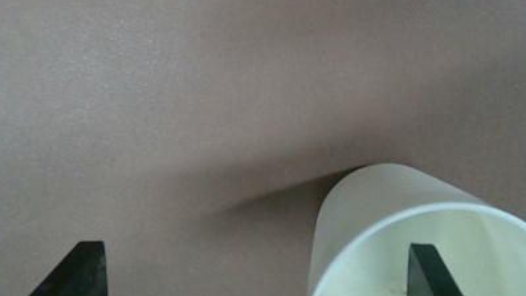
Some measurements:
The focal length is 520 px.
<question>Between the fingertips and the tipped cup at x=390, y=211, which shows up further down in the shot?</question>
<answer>The fingertips.</answer>
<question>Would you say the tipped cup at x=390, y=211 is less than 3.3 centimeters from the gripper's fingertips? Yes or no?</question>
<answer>No.</answer>
